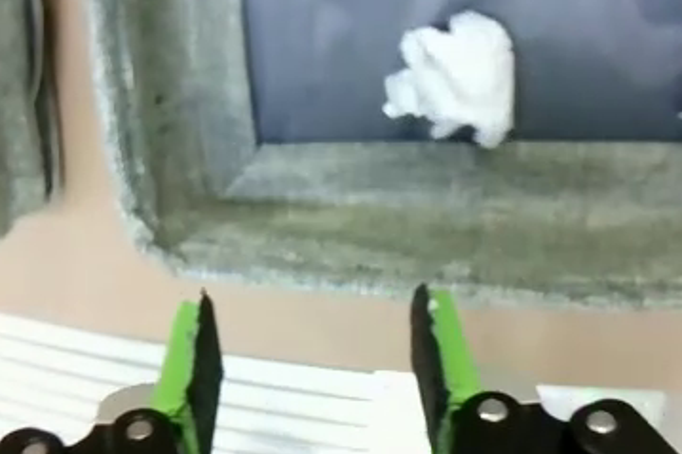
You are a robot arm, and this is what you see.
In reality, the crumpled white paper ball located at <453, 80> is 2.0in wide.
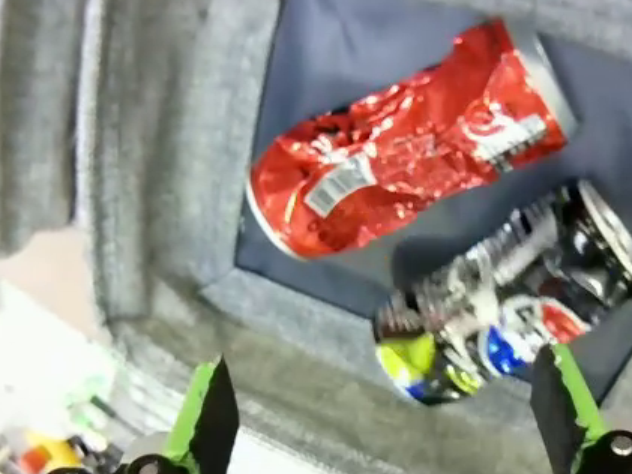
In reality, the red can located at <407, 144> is 1.8in wide.
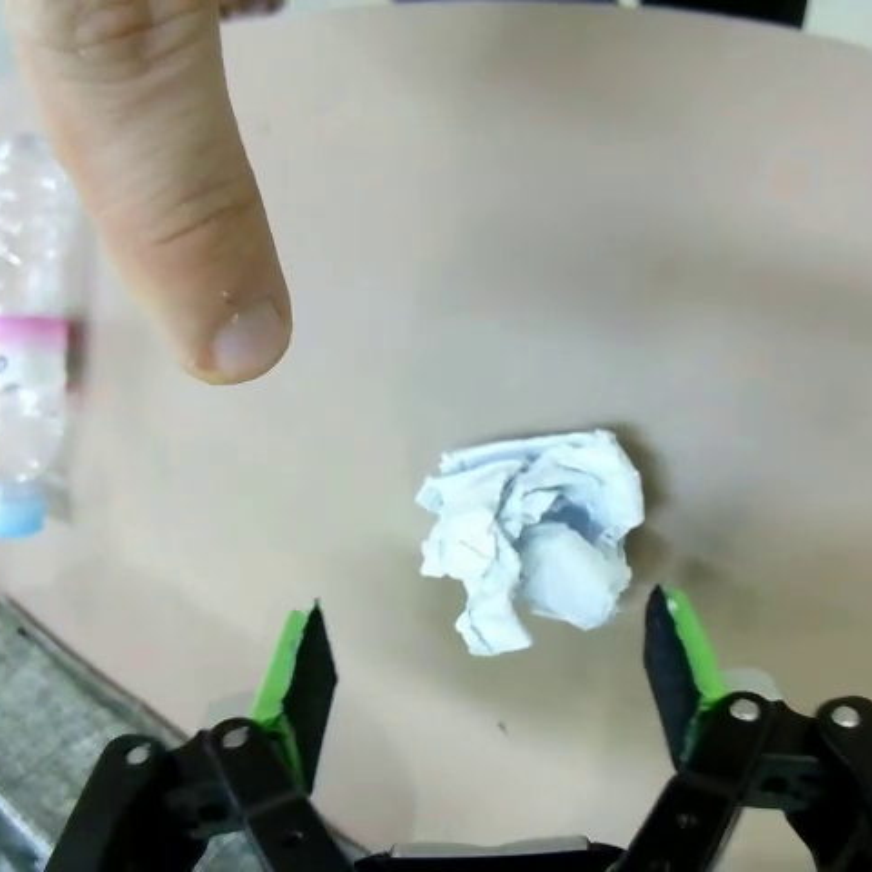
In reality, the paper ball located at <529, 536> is 2.1in wide.
